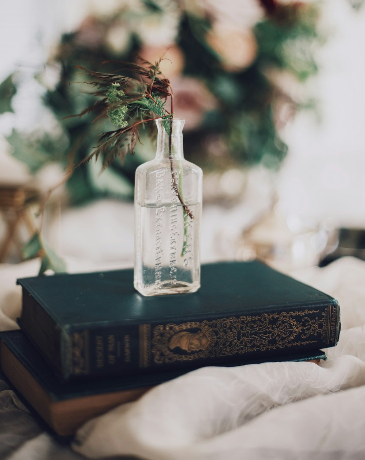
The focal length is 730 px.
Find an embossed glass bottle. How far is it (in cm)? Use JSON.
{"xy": [167, 218], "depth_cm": 53.3}
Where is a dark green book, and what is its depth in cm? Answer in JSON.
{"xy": [174, 321], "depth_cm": 49.1}
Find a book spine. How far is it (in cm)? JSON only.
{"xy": [197, 341], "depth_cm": 49.7}
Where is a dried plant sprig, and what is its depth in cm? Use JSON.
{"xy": [129, 110], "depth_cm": 51.5}
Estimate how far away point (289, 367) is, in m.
0.502
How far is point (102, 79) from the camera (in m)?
0.507
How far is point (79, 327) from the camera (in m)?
0.469
